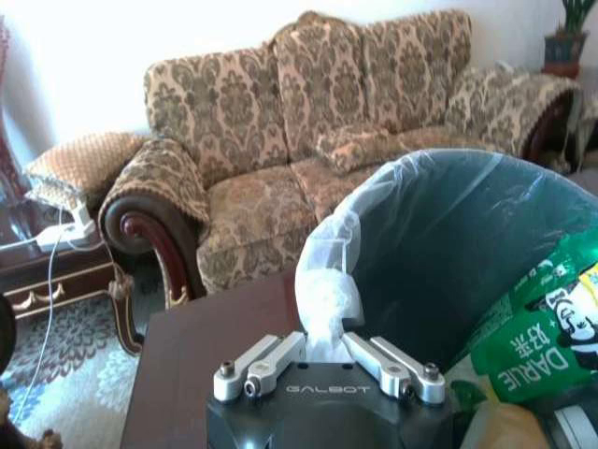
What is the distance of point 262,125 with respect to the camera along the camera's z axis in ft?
5.830

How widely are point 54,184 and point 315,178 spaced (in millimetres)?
1274

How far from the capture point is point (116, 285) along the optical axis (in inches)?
49.33

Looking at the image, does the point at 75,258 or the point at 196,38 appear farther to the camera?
the point at 196,38

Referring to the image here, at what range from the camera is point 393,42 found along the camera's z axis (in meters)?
1.862

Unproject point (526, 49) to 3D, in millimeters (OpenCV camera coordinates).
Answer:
(1838, -1087, 2467)

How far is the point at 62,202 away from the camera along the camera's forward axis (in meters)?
1.455

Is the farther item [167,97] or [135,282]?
[167,97]

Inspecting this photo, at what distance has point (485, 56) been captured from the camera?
238.8 centimetres

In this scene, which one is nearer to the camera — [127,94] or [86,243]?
[86,243]

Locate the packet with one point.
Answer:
[528, 332]

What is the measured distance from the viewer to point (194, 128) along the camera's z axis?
5.536 feet

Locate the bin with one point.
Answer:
[438, 235]

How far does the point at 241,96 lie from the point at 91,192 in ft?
2.743

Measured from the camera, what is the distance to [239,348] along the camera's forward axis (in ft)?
2.464

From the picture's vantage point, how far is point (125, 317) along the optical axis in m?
1.418

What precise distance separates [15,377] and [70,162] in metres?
0.846

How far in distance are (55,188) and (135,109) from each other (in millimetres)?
615

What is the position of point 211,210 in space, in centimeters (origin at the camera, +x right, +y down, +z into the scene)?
(-44.4, -5.6, 147.4)
